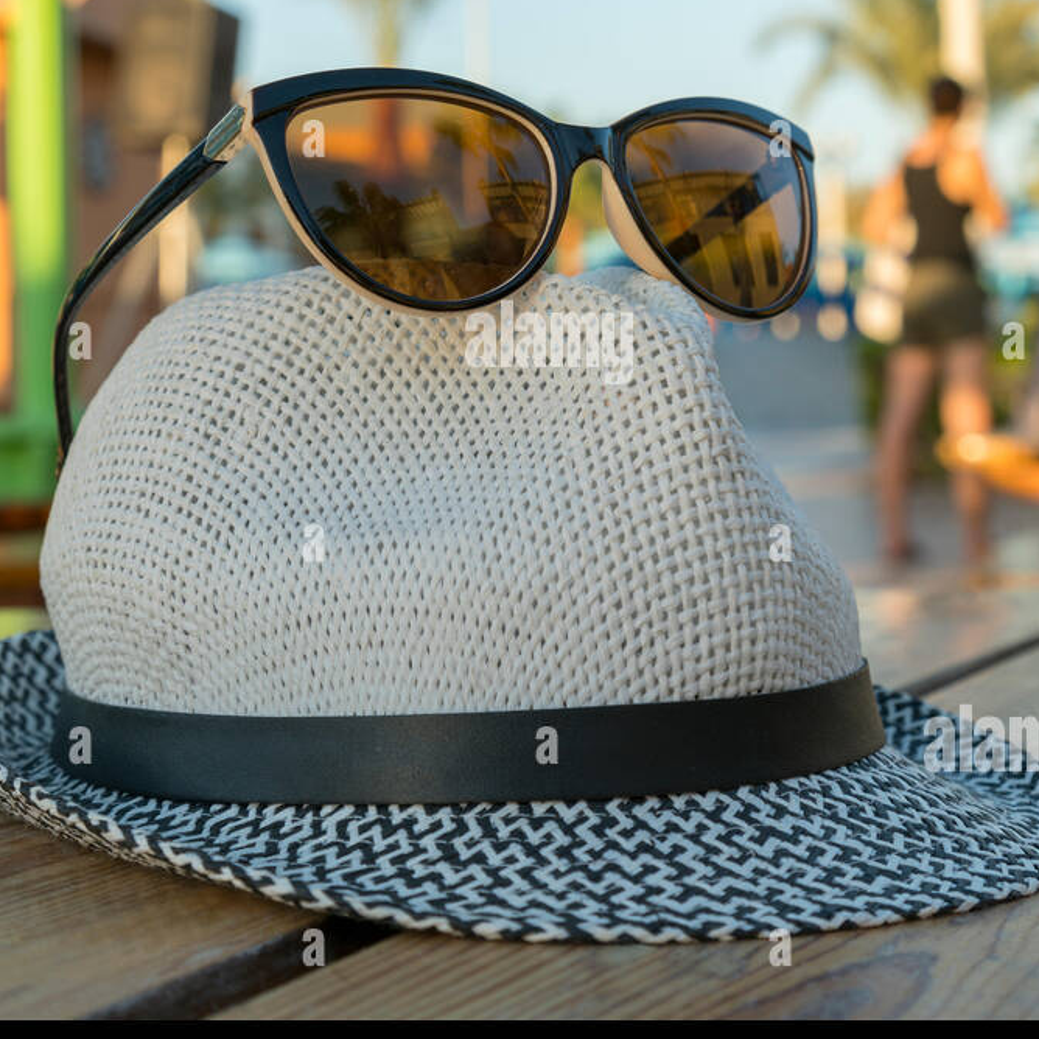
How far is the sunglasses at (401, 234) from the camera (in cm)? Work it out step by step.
Opposite edges: (60, 306), (815, 157)
True size ≈ 38.2 cm
Apparent size = √((815 - 60)² + (306 - 157)²) = 770 px
Focal length ≈ 1800 px
Depth = focal length × true size / apparent size = 1800 × 38.2 / 770 = 89.3 cm
